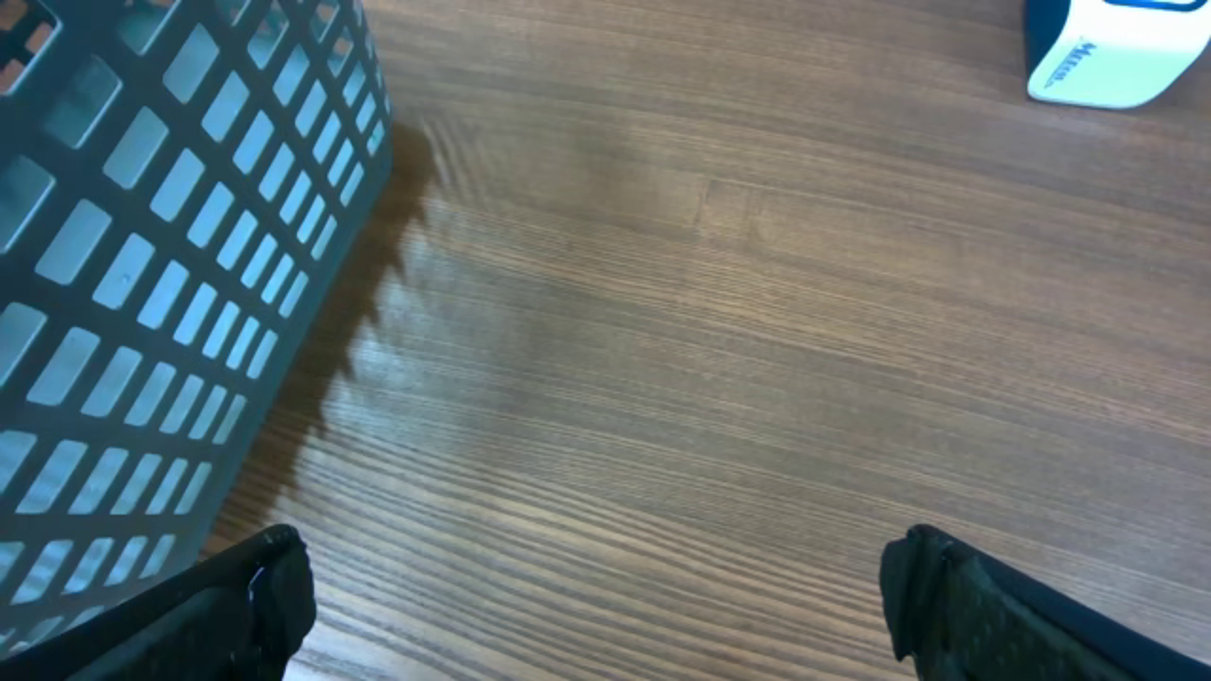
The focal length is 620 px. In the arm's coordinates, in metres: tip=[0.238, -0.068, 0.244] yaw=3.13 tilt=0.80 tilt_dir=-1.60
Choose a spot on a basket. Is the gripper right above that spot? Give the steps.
Basket: at (195, 110)
Where the gripper would land: (598, 560)
Error right in the image ≈ -0.147 m
Error up in the image ≈ 0.150 m
Image right, in the arm's axes = (cos(yaw), sin(yaw)) = (cos(3.13), sin(3.13)) = (-1.000, 0.012)
Image up, in the arm's axes = (-sin(yaw), cos(yaw)) = (-0.012, -1.000)
Move = error right · image right + error up · image up = -0.147 · (-1.000, 0.012) + 0.150 · (-0.012, -1.000) = (0.145, -0.152) m
New position = tip + move = (0.238, -0.068) + (0.145, -0.152) = (0.383, -0.220) m
Distance to move = √(0.145² + (-0.152)²) = 0.210 m
Lined up (within 0.02 m)? 0.210 ≥ 0.02, so no
